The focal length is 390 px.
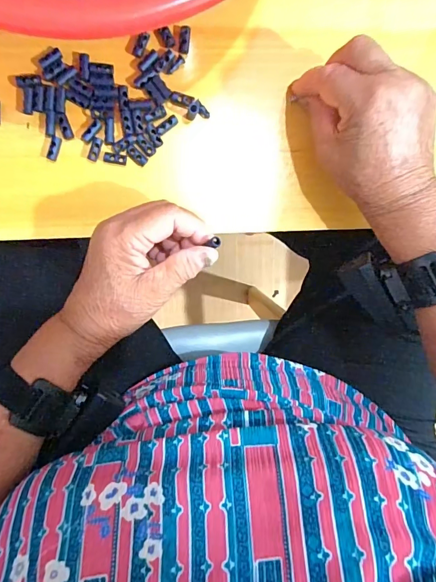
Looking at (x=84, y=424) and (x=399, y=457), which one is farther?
(x=84, y=424)

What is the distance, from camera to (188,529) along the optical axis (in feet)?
0.655

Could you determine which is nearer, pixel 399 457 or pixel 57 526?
pixel 57 526

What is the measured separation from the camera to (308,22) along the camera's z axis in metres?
0.328

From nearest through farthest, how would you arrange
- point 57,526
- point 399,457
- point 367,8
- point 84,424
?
point 57,526
point 399,457
point 84,424
point 367,8

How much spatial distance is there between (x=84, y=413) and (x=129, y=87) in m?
0.264

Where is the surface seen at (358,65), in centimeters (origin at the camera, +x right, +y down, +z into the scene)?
(9.5, -15.4, 27.6)

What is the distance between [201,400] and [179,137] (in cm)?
21.4

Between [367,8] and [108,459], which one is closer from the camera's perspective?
[108,459]

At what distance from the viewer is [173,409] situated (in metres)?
0.292

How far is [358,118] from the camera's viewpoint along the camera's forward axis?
26.7 centimetres

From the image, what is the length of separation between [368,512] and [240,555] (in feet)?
0.216

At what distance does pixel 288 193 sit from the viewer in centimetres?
35.8

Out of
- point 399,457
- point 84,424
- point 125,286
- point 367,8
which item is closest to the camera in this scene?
point 399,457

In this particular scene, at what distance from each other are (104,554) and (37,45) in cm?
35.5

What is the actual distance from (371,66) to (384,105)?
36 millimetres

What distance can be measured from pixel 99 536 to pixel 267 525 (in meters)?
0.087

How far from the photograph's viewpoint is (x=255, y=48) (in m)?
0.323

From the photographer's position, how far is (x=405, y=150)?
0.913 feet

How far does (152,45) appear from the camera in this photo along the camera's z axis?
0.304m

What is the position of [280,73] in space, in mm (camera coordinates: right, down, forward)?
(51, -182, 332)

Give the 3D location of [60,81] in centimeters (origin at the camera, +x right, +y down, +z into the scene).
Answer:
(-12.4, -16.3, 29.4)

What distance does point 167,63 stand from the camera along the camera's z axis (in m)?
0.307
